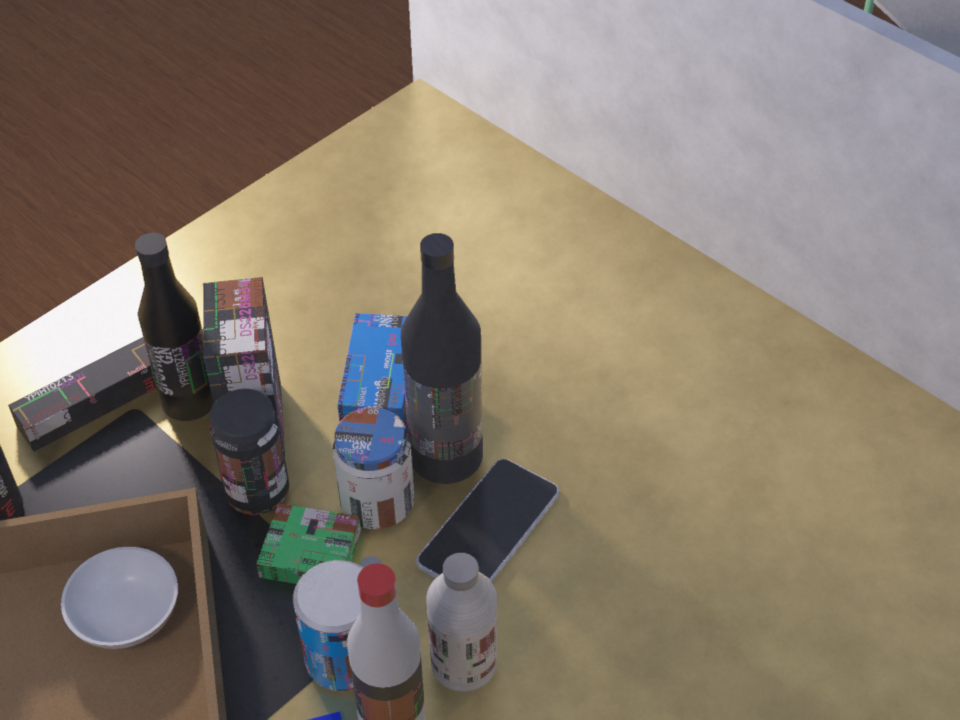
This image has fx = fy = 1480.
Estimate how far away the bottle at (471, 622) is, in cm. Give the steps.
Real size ≈ 5.9 cm
Endpoints: (428, 622), (496, 622)
Size in pixels = 496 - 428 = 68 px
Depth = focal length × real size / size in pixels = 1480 × 5.9 / 68 = 128.4 cm
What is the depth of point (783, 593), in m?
1.415
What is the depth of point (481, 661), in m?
1.319
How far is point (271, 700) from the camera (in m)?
1.345
